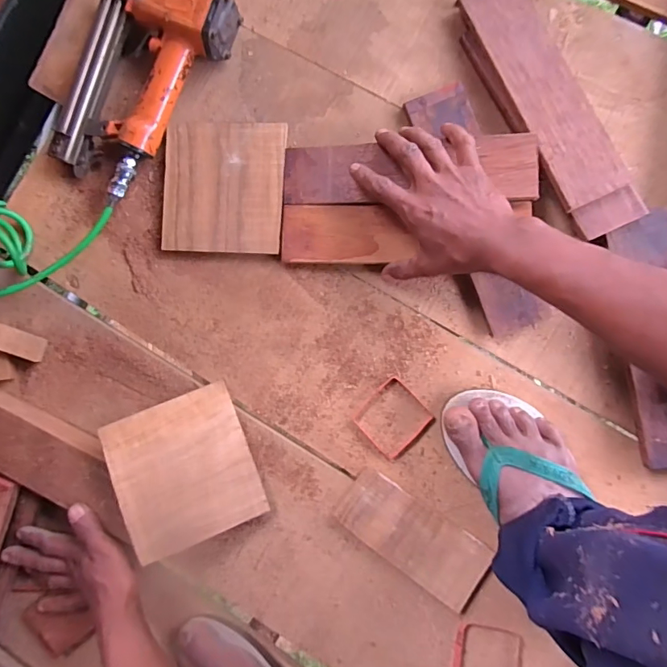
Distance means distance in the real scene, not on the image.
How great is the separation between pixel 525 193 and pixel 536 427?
236 millimetres

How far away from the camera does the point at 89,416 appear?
0.538 m

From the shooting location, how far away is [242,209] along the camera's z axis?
1.638ft

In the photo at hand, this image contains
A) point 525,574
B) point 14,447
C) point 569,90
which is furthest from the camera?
point 14,447

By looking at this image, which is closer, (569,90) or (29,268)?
(569,90)

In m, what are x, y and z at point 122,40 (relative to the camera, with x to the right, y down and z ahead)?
(-0.247, -0.343, 0.478)

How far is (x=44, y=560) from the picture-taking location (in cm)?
50.5

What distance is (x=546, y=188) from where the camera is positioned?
491mm

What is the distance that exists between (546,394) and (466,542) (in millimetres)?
179

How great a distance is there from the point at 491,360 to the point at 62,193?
0.541 metres

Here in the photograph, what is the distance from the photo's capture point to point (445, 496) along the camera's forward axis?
53.2 centimetres

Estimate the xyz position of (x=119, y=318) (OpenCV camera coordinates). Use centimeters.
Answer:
(-25.9, -2.0, 52.7)

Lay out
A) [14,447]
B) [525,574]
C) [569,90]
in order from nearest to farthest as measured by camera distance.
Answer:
1. [525,574]
2. [569,90]
3. [14,447]

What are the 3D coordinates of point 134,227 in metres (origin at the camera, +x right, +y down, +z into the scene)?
(-0.240, -0.129, 0.517)

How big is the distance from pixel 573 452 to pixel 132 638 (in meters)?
0.474

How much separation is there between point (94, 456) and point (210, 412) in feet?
0.448

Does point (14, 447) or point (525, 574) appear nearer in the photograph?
point (525, 574)

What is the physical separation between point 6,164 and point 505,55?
0.744 metres

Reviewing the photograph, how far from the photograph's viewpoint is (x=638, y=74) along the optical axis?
476mm

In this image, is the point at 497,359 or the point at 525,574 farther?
the point at 497,359

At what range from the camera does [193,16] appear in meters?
0.435

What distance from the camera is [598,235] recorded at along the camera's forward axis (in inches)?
18.22

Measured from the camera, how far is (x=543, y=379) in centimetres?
51.8
